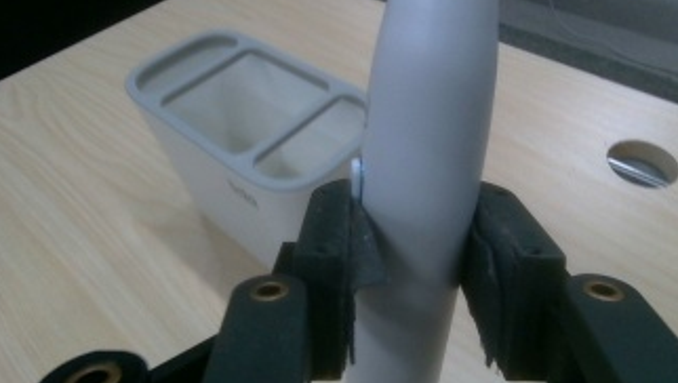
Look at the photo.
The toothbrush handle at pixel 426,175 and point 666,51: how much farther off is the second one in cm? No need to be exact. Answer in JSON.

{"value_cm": 141}

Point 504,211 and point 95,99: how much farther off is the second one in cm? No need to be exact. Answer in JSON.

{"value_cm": 36}

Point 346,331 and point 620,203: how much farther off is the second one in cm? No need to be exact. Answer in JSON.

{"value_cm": 23}

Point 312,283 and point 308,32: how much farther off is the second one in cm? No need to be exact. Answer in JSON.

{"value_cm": 42}

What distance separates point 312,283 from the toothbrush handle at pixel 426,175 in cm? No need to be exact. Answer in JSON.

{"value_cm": 3}

